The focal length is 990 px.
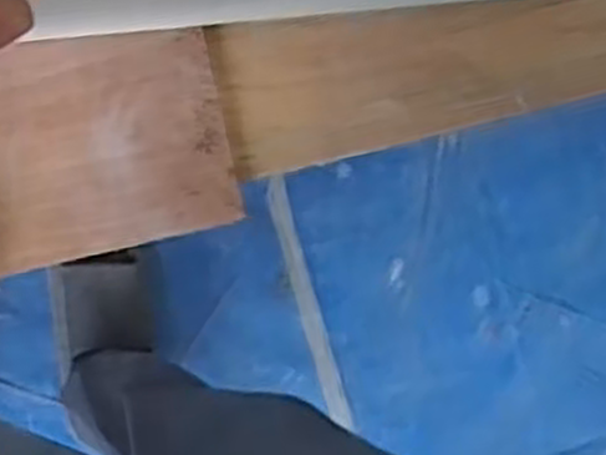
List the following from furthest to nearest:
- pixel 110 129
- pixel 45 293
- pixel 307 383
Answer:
pixel 307 383, pixel 45 293, pixel 110 129

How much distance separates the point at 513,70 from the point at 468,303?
2.522ft

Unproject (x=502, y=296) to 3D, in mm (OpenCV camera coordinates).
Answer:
(243, 84, 1424)

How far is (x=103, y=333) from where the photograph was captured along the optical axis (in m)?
1.14

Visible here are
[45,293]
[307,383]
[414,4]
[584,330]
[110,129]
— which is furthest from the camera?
[584,330]

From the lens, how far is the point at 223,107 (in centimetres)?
59.5

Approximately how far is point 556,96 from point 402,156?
0.65 m

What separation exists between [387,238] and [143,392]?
19.16 inches

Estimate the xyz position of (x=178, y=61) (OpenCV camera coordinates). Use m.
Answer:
(-0.070, -0.095, 0.571)

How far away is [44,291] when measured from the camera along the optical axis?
3.857 ft

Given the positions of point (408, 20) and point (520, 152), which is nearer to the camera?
point (408, 20)

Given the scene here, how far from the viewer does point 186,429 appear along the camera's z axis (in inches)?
35.25

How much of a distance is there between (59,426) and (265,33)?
74.3 cm

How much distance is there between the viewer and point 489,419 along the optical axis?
1433 mm

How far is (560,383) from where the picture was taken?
1.46 m

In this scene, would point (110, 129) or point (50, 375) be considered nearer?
point (110, 129)

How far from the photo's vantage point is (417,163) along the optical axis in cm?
134.5

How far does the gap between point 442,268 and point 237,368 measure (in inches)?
11.90

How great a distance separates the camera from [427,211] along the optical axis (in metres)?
1.37

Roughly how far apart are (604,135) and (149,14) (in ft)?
3.21

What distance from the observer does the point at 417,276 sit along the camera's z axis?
4.504 ft

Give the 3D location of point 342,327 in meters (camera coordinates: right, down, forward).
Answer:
(0.042, 0.123, 1.334)

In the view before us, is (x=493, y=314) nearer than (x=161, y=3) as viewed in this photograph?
No
